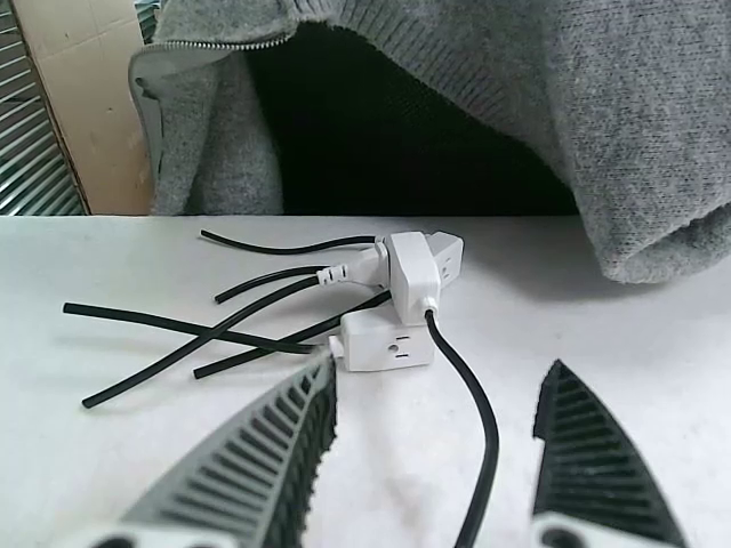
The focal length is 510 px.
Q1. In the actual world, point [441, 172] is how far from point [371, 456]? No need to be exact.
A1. Point [371, 456] lies at a distance from point [441, 172] of about 266 mm.

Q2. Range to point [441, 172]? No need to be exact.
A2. Point [441, 172] has a depth from the camera of 429 mm.

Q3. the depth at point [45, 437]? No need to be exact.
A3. The distance between the lens and point [45, 437] is 234 mm.

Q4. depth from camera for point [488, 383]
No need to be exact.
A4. Seen from the camera, point [488, 383] lies at a depth of 268 mm.

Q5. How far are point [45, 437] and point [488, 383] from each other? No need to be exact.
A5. Measured point to point, point [45, 437] and point [488, 383] are 212 mm apart.

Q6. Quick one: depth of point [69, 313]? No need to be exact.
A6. Point [69, 313] appears at a camera distance of 280 mm.

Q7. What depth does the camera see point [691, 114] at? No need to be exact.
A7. Relative to the camera, point [691, 114] sits at a depth of 263 mm.

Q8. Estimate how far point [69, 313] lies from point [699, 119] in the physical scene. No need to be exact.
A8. The straight-line distance between point [699, 119] and point [69, 313] is 345 mm.

